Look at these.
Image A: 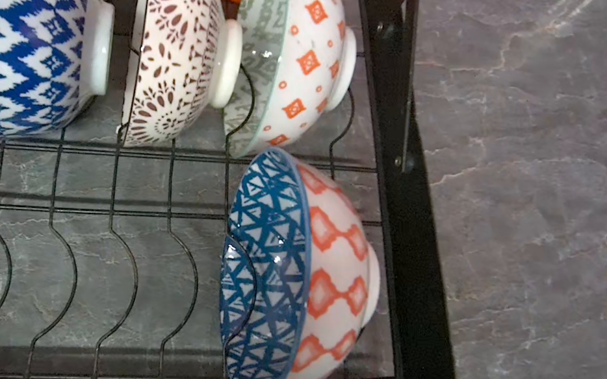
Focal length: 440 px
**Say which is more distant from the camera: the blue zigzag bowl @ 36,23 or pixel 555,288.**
Pixel 555,288

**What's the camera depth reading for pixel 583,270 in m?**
About 0.361 meters

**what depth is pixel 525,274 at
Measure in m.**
About 0.346 meters

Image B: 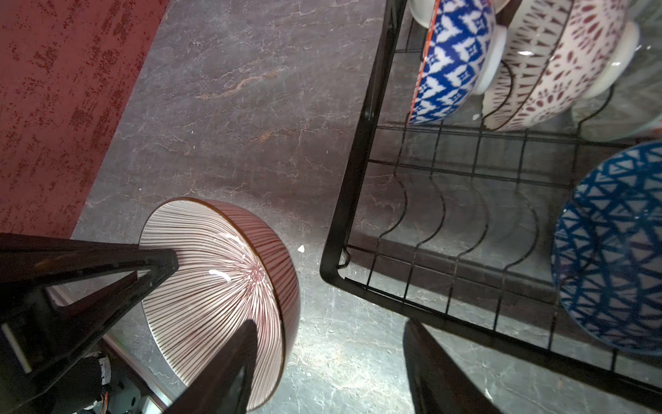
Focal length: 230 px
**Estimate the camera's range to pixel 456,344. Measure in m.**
About 0.216 meters

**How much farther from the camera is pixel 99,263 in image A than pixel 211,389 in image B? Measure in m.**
0.192 meters

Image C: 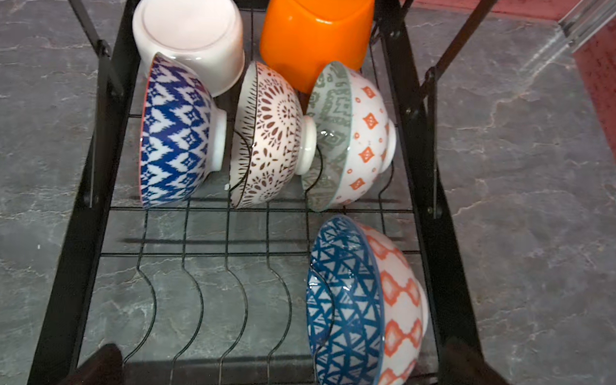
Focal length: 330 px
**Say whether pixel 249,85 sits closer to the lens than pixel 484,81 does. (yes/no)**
Yes

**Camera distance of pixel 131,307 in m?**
About 0.266 meters

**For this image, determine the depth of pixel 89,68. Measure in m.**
About 0.339 meters

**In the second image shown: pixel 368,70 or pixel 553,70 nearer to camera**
Pixel 553,70

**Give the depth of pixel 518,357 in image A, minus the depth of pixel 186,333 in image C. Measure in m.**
0.051 meters

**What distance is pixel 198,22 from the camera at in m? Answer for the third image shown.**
About 0.288 meters

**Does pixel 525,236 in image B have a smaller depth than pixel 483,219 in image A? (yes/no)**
Yes

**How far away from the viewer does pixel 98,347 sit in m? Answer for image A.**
About 0.228 meters

